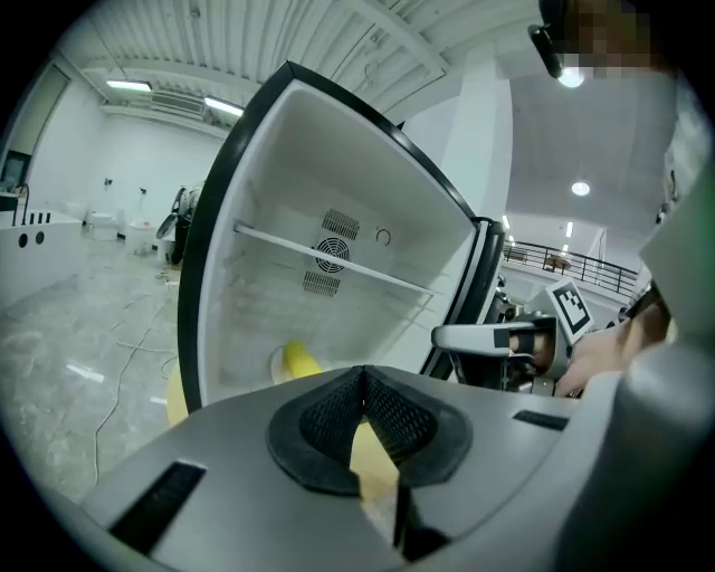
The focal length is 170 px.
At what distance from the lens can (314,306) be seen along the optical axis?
0.406 metres

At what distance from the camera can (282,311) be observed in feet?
1.206

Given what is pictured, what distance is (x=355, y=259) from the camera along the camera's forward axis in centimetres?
42.3

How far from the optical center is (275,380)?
0.900 feet

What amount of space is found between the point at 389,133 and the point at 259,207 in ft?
0.777

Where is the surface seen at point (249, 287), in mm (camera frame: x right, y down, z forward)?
(-231, 4, 317)

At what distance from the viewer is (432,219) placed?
1.086 feet

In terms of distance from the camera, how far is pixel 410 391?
0.073 meters

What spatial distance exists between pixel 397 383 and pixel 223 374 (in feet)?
1.001

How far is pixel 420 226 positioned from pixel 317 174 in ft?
0.841

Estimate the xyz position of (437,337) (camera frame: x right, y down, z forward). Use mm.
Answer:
(82, 55, 165)

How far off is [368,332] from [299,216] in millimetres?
360

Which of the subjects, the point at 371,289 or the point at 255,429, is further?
the point at 371,289

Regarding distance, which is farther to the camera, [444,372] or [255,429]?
[444,372]

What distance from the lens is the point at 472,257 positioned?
309 mm

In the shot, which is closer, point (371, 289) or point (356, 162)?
point (356, 162)

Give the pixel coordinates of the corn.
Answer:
(298,360)

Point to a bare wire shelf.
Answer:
[378, 275]

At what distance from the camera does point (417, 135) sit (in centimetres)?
50.8
